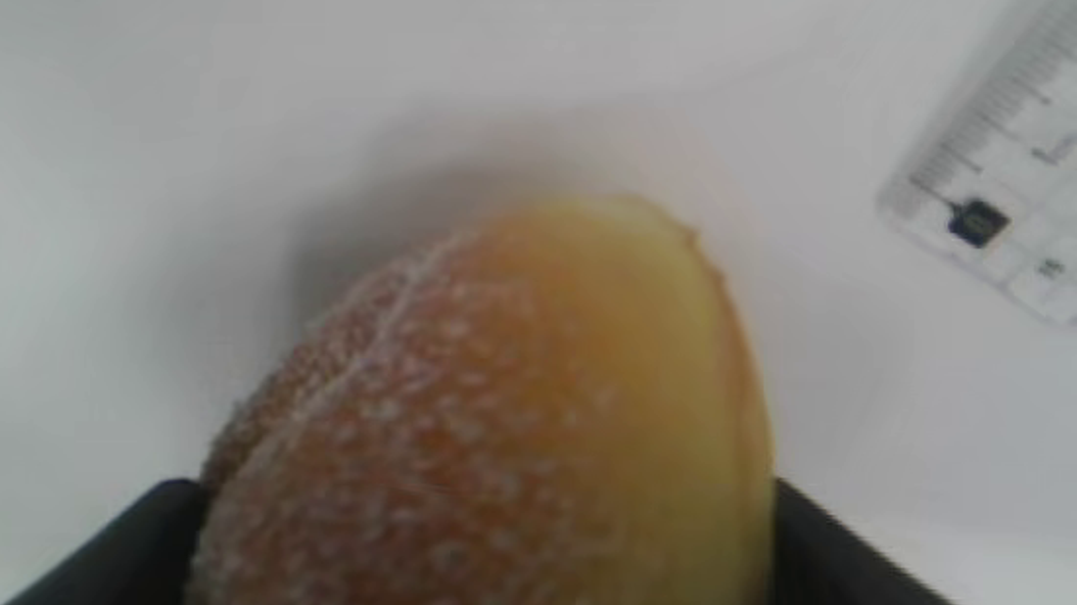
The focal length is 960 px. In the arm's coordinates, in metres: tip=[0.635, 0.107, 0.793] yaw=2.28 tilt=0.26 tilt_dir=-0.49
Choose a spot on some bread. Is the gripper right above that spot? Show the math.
Bread: pixel (486, 547)
Where the gripper would land: (511, 431)
Error right in the picture ≈ 0.009 m, after correcting for the viewing angle (in raw pixels, the point is left of the landing spot)
Error up in the picture ≈ 0.027 m, after correcting for the viewing angle (in raw pixels, the point is below the landing spot)
Picture right, in the arm's axes = (cos(yaw), sin(yaw)) = (cos(2.28), sin(2.28)) = (-0.651, 0.759)
Picture up, in the arm's axes = (-sin(yaw), cos(yaw)) = (-0.759, -0.651)
Move = error right · picture right + error up · picture up = 0.009 · (-0.651, 0.759) + 0.027 · (-0.759, -0.651) = (-0.026, -0.011) m
Goal = tip + move = (0.635, 0.107) + (-0.026, -0.011) = (0.609, 0.096) m
Length of the move = √((-0.026)² + (-0.011)²) = 0.028 m
Lined up (within 0.02 m)? 0.028 ≥ 0.02, so no
